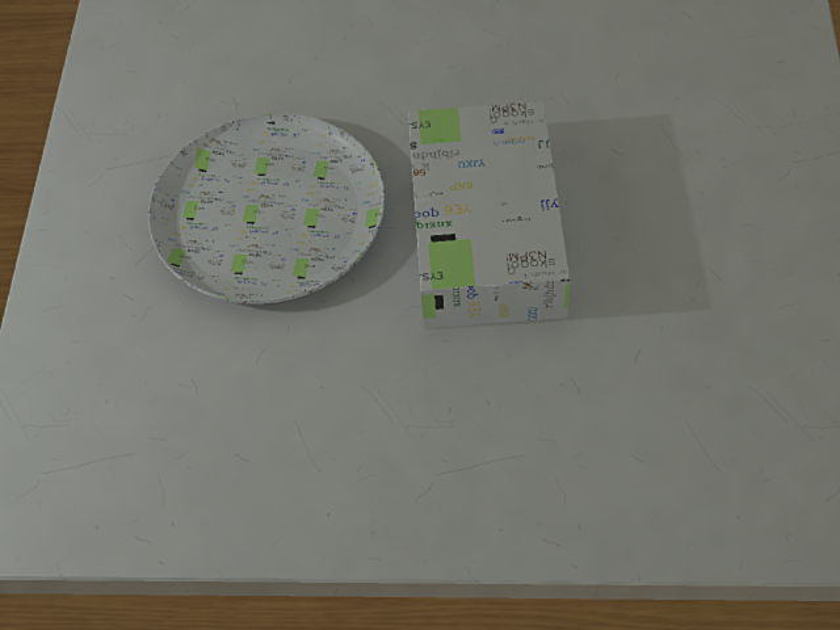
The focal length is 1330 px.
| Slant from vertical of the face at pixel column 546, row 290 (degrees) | 0 |
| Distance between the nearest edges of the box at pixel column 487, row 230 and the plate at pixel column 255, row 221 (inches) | 1 |
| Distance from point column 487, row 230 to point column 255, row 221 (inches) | 8 |
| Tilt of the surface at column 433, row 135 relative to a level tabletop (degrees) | 0 |
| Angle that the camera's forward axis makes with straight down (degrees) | 34 |
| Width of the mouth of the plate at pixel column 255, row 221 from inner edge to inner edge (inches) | 8 |
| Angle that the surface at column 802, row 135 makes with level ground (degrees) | 0 |
